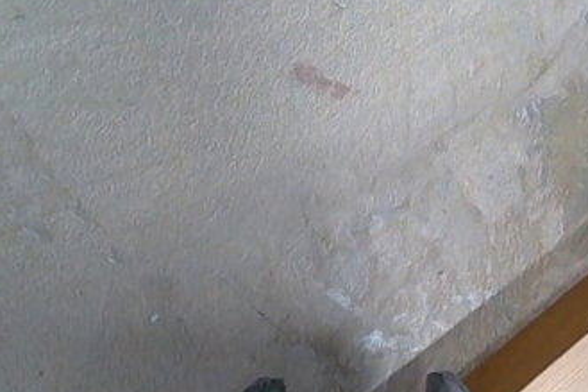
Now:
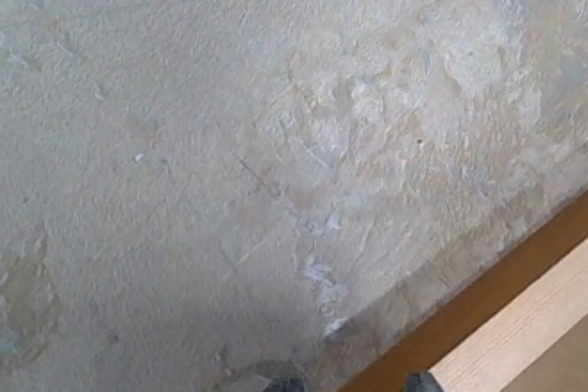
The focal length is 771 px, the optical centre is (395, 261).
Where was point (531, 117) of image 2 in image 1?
[554, 235]
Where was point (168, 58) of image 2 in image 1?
[182, 214]
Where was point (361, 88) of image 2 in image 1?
[380, 224]
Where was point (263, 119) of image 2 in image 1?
[280, 266]
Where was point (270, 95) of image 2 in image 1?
[287, 242]
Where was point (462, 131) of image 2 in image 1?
[483, 257]
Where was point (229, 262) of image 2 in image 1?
out of view
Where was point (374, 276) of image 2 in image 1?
out of view
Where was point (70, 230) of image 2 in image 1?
out of view
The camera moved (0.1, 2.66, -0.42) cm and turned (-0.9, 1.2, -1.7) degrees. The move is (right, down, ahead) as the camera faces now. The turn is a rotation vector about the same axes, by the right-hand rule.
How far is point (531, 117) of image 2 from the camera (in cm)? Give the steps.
Same point in image 1: (554, 235)
Lens distortion: small
With the camera's turn undone = (554, 235) rotated by (0.9, -1.2, 1.7) degrees = (538, 227)
Disparity in y = 227 - 117 = 110 px
Pixels from centre = 227 - 261 = -34 px
Depth = (focal length · move down - pixels from centre · move ahead) / disparity = (771 · 2.66 - (-34) · (-0.42)) / 110 = (2050.86 - 14.28) / 110 = 2036.58 / 110 = 18.5 cm
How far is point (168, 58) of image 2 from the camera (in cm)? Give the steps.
Same point in image 1: (182, 214)
Lens distortion: small
With the camera's turn undone = (182, 214) rotated by (0.9, -1.2, 1.7) degrees = (166, 195)
Disparity in y = 195 - 58 = 137 px
Pixels from centre = 195 - 261 = -66 px
Depth = (focal length · move down - pixels from centre · move ahead) / disparity = (771 · 2.66 - (-66) · (-0.42)) / 137 = (2050.86 - 27.72) / 137 = 2023.14 / 137 = 14.8 cm
